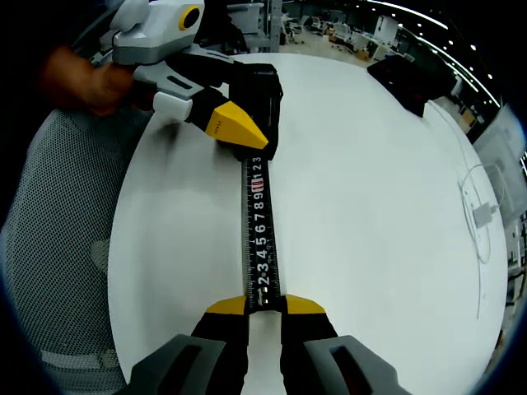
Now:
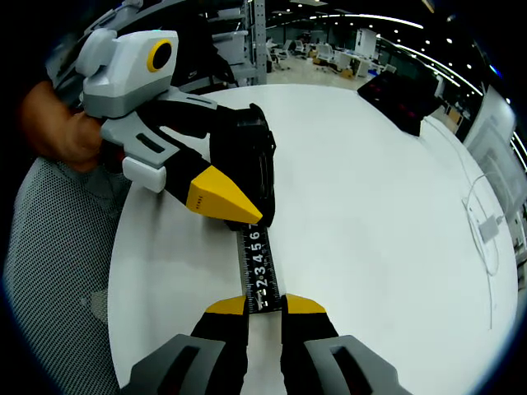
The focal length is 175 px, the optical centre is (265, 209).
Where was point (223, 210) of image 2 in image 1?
[237, 134]
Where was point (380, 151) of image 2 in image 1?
[381, 119]
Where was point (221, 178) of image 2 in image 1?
[238, 110]
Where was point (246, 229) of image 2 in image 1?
[250, 162]
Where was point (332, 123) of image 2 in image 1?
[337, 90]
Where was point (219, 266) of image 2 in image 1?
[224, 190]
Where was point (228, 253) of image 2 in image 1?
[233, 177]
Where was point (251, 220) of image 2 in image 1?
[258, 144]
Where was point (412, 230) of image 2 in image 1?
[404, 188]
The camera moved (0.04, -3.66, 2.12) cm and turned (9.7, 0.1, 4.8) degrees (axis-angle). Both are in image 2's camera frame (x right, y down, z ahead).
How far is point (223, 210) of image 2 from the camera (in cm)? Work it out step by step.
Same point in image 1: (237, 134)
Lens distortion: too large to triangulate
Estimated depth ≈ 11.5 cm
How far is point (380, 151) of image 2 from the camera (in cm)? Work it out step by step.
Same point in image 1: (381, 119)
Lens distortion: too large to triangulate
Estimated depth ≈ 22.2 cm
